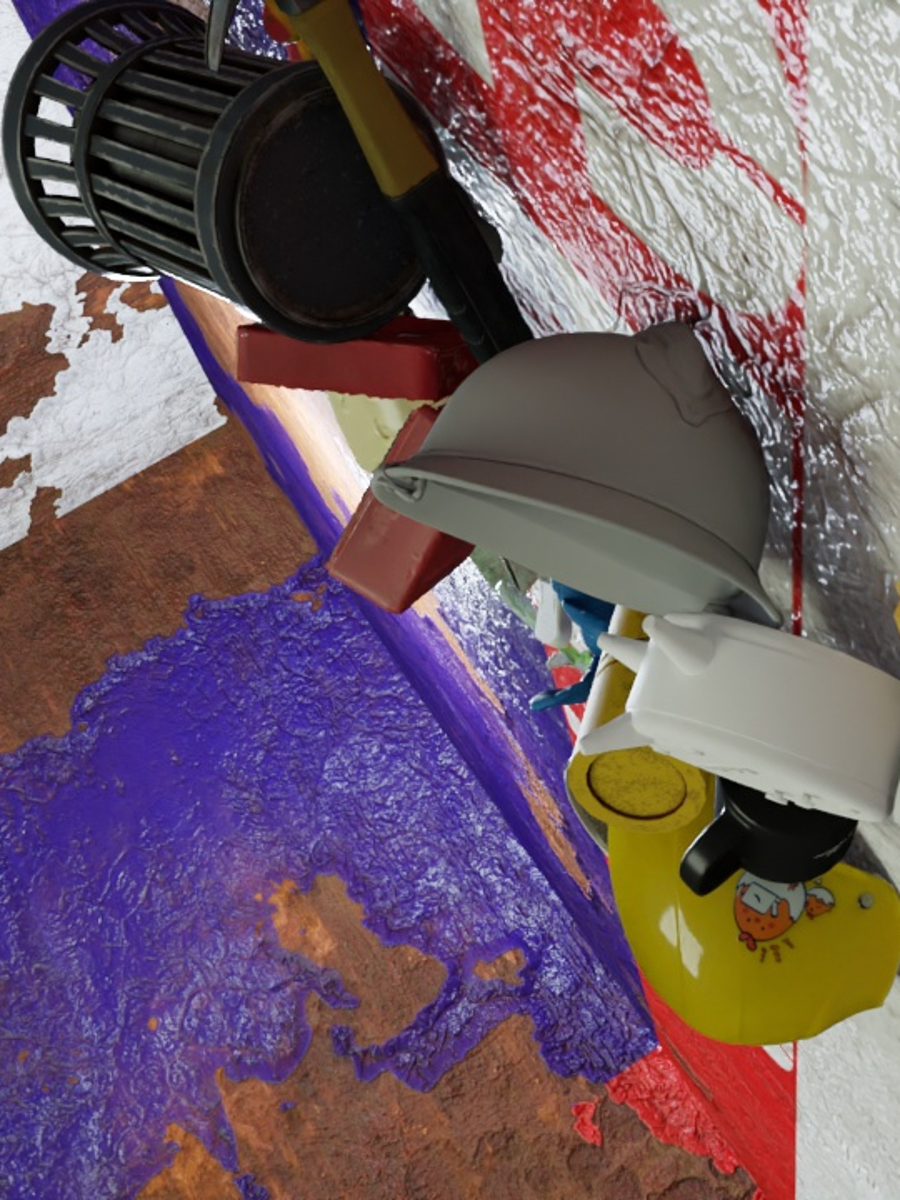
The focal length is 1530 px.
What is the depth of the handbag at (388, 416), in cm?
117.5
